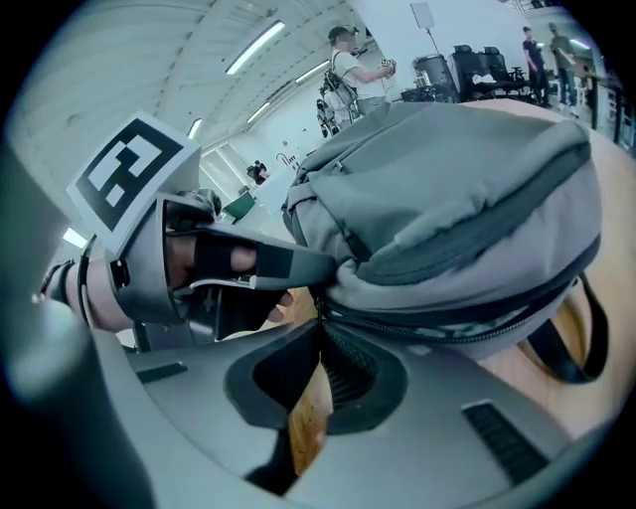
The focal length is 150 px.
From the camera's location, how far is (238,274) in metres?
0.097

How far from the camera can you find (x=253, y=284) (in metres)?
0.095

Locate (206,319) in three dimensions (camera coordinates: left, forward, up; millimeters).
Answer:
(91, 96, -56)

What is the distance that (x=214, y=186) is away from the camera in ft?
15.155

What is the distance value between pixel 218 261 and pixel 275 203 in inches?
121.10

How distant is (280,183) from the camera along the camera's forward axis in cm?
253.5

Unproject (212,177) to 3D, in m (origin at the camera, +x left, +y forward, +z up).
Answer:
(4.045, 4.559, 2.666)

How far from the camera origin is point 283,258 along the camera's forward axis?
0.349 ft

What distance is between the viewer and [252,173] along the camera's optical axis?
203.24 inches

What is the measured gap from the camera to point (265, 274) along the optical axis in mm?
101

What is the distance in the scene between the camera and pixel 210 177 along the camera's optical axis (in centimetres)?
449.4
